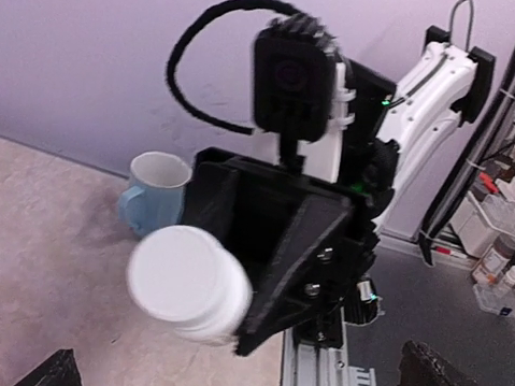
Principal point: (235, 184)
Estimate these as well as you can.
the fingertips are the origin. camera axes are x right, y down, z forward. where is the blue mug, in millimeters?
(-109, -28, 388)
